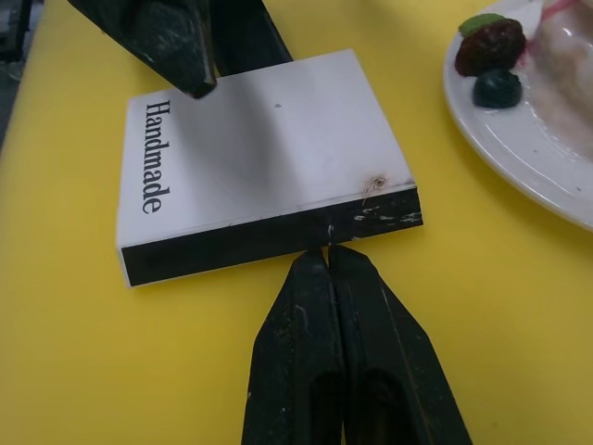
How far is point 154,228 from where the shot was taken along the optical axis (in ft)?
0.32

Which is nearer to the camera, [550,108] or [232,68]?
[550,108]

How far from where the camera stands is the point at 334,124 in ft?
0.37

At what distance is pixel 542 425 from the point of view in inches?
3.08

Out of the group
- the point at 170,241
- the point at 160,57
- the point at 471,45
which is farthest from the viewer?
the point at 471,45

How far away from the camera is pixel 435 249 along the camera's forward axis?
10.1 centimetres

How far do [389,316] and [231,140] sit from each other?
0.235ft

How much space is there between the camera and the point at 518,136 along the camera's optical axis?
0.11m

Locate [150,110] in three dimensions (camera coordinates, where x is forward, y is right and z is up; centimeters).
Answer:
(12.3, -4.9, 3.8)

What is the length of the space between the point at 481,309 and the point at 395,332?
4.0 centimetres

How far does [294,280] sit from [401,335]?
26 millimetres

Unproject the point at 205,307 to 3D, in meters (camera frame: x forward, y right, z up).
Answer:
(0.097, -0.024, -0.023)

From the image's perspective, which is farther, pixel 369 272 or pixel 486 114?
pixel 486 114

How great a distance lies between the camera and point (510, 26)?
11.5cm

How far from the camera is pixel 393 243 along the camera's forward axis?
0.338ft

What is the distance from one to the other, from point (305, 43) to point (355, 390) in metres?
0.15

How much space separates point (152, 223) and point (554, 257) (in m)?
0.11

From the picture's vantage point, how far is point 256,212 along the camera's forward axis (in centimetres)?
9.8

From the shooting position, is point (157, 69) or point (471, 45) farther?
point (471, 45)

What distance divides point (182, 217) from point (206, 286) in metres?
0.02

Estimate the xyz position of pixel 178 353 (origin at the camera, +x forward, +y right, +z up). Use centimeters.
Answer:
(9.1, -3.0, -3.3)

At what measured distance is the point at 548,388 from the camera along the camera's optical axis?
0.268 feet

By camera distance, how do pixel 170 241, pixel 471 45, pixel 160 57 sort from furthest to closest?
pixel 471 45
pixel 170 241
pixel 160 57
